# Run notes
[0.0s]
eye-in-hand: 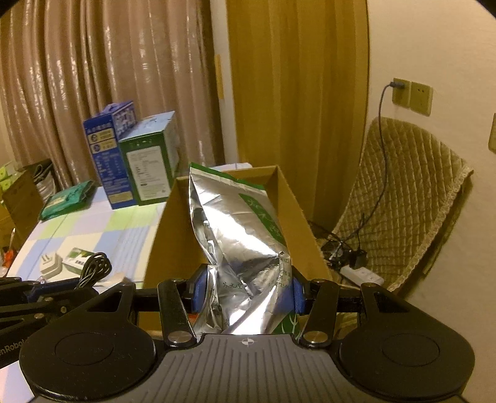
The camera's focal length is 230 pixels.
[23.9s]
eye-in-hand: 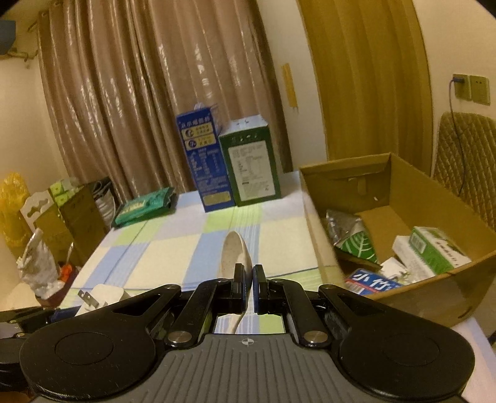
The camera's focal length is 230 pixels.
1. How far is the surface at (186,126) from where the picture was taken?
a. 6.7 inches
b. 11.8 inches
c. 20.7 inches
c
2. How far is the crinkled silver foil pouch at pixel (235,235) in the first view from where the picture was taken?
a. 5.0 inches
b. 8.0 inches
a
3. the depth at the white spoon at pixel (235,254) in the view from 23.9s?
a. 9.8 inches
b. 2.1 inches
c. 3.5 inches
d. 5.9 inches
d
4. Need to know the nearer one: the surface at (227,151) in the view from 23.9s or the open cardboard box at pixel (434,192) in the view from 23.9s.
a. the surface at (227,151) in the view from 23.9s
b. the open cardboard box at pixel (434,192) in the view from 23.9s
b
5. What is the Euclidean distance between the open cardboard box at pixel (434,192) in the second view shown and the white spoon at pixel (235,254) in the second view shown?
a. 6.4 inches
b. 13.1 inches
b
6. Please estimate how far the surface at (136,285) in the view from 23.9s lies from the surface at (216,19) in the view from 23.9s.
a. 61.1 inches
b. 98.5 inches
a
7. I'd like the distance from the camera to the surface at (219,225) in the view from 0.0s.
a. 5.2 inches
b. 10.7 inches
a
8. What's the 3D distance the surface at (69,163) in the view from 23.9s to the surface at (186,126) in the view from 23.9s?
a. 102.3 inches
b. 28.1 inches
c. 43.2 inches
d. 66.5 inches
d
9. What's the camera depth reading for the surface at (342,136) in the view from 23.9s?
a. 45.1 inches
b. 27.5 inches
b
